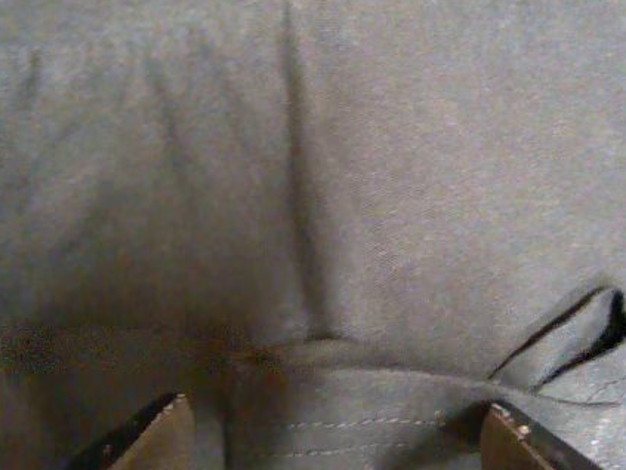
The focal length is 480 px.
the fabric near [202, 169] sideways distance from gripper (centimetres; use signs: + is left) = 3.5
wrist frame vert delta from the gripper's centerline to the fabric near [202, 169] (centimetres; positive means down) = -3.7
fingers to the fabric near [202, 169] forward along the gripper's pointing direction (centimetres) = 4.8
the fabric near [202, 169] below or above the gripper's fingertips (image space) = above
